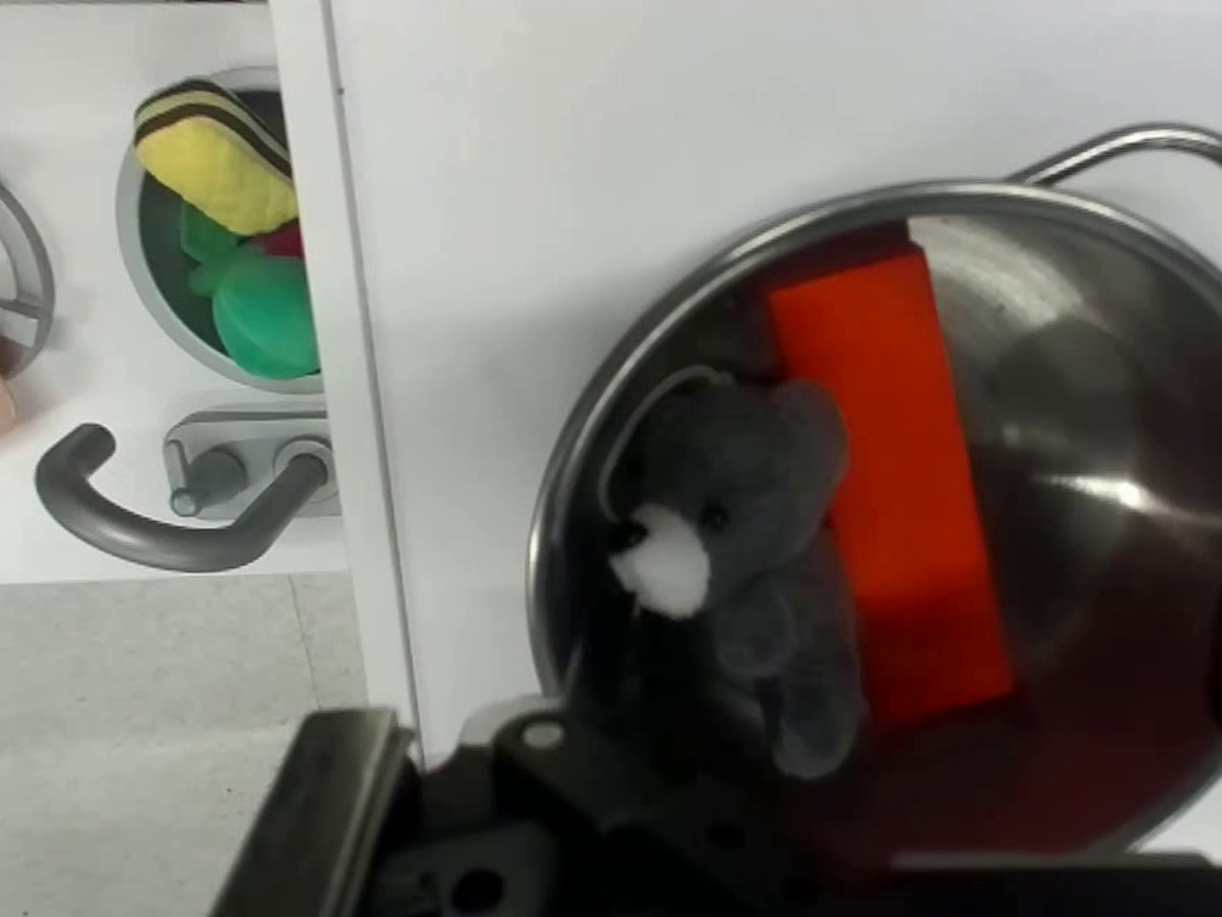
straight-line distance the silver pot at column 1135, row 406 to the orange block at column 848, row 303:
54 millimeters.
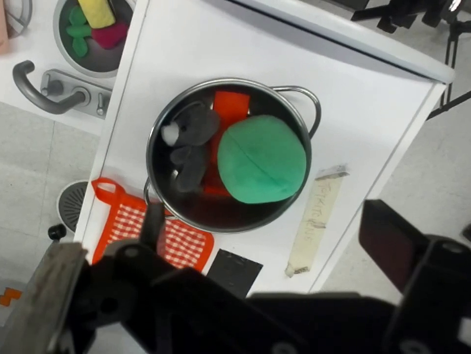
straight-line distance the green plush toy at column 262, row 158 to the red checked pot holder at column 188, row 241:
139 millimeters.
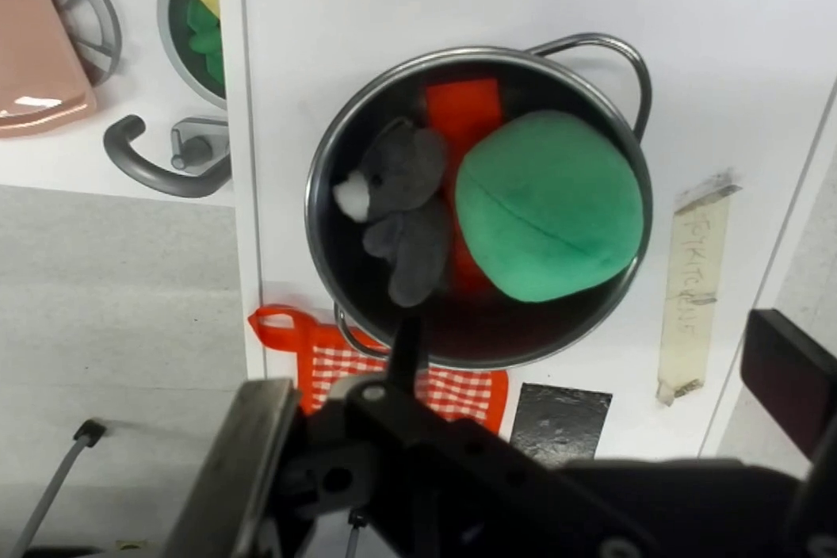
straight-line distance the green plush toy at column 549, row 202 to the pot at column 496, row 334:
75 millimeters.
